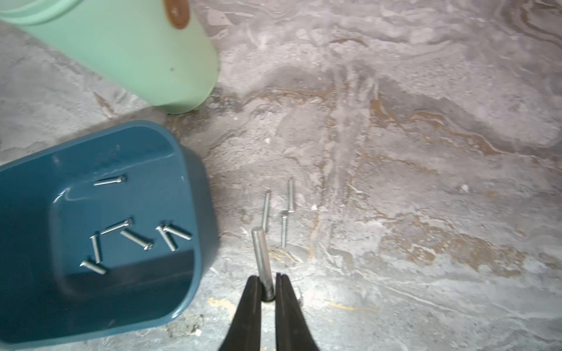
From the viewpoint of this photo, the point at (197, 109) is 244 millimetres away.
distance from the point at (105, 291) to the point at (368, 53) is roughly 400 millimetres
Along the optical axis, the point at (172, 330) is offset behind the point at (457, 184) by 34 millimetres.
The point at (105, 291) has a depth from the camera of 237 millimetres.
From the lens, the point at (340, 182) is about 209 millimetres away.
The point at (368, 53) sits 215 millimetres from the camera.
